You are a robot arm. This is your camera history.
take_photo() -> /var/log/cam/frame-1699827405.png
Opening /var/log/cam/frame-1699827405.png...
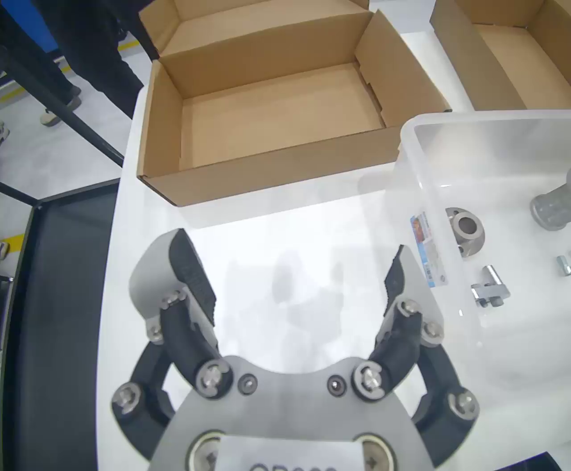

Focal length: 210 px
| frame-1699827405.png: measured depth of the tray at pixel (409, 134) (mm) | 163 |
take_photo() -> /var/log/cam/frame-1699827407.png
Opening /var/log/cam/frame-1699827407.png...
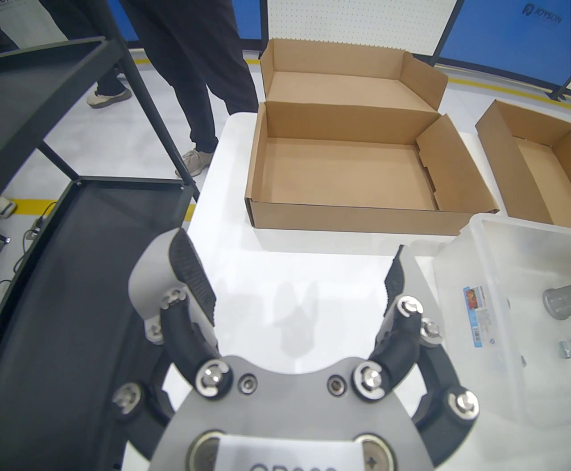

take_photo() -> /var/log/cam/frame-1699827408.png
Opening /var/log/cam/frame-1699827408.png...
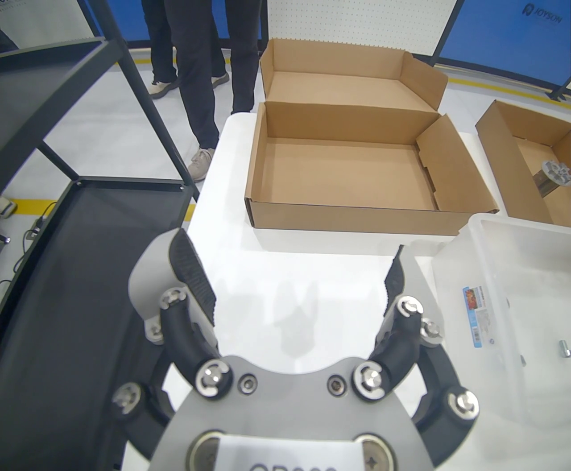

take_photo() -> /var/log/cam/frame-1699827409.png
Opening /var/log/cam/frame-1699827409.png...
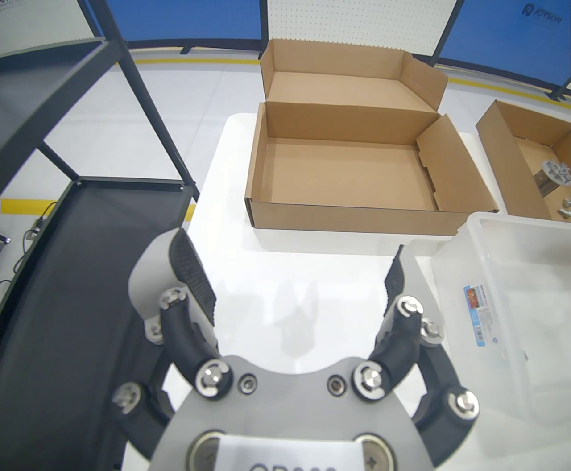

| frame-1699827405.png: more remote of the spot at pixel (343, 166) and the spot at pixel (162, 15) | spot at pixel (162, 15) |
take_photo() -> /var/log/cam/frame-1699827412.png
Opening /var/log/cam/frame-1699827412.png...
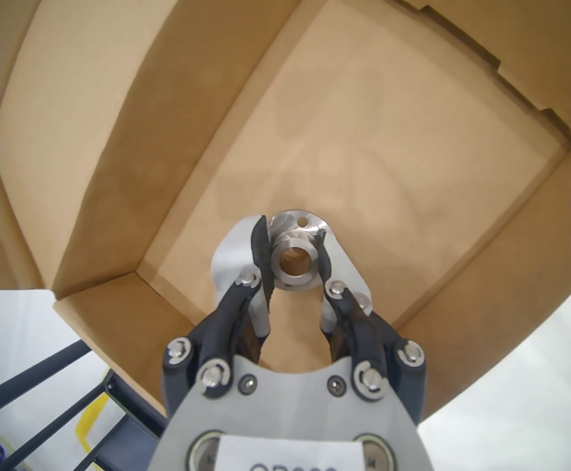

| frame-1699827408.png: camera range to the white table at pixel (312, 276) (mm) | 275 |
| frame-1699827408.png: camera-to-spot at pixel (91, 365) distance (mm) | 390 |
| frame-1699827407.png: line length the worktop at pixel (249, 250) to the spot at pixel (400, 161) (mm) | 319 |
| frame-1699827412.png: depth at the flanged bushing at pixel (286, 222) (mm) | 138 |
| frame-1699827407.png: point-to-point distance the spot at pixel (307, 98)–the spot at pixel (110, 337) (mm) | 597 |
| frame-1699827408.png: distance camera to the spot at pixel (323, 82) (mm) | 424 |
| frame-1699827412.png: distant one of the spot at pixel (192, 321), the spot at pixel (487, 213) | spot at pixel (192, 321) |
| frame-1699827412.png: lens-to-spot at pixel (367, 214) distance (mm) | 145 |
